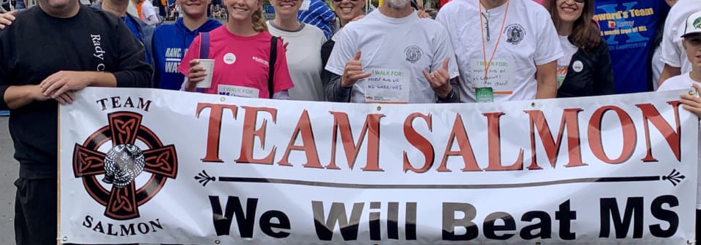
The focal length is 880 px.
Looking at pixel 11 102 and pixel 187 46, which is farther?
pixel 187 46

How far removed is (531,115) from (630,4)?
133cm

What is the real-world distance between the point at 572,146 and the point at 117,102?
212cm

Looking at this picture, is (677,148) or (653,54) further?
(653,54)

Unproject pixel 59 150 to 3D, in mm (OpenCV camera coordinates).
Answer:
(-1321, 127, 4037)

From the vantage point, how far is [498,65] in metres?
4.27

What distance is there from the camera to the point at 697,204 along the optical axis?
4.01 m

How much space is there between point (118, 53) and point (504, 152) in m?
1.87

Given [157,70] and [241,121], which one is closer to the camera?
[241,121]

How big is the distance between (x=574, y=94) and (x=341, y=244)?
1.58 m

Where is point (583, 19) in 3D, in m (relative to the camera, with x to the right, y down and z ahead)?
(1.24, -0.55, 4.65)

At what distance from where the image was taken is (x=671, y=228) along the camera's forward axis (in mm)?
3937

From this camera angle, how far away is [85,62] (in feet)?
13.3

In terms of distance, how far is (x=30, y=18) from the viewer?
399 cm

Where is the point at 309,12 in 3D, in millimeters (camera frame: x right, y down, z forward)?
(-329, -882, 7047)

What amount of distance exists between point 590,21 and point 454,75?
91cm

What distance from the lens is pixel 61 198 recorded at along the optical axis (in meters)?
4.08

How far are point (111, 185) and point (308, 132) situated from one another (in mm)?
951

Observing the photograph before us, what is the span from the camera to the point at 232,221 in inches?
160

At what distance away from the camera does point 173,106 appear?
4.13 meters

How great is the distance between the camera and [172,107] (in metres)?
4.13
